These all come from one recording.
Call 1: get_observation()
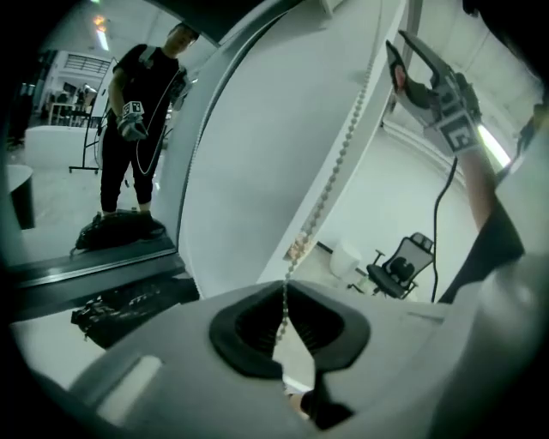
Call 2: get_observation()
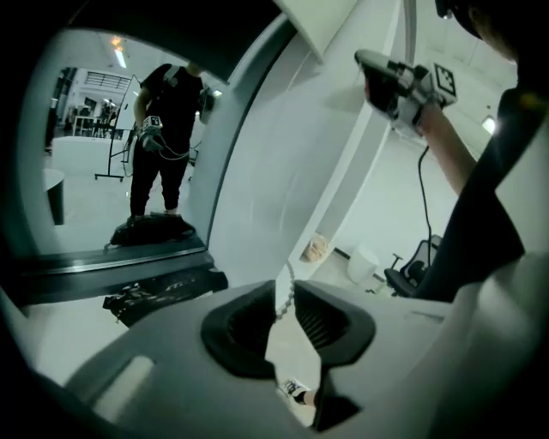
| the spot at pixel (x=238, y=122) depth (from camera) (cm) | 39.9 |
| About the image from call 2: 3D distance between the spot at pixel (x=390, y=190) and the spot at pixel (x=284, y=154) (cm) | 249.8 |
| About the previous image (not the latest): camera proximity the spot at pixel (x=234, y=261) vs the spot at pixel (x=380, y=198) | spot at pixel (x=234, y=261) |
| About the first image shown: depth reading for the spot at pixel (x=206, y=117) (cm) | 30.0 |
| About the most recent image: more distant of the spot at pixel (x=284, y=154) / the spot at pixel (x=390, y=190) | spot at pixel (x=390, y=190) |
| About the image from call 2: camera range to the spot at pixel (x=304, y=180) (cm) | 27.0 |
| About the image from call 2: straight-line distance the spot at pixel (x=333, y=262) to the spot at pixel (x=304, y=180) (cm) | 215.8 |
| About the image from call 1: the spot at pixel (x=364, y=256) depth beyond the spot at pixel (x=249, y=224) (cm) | 195.6 |
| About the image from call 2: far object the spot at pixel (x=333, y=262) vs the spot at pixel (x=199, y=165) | spot at pixel (x=333, y=262) |
